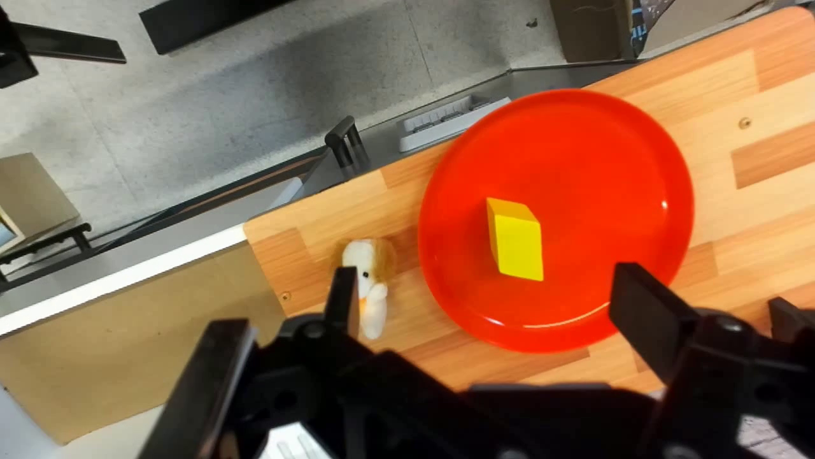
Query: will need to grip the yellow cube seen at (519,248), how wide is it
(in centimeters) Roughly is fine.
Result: My estimate is 3 centimeters.
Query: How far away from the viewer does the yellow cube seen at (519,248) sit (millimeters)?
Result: It's about 277 millimeters away.
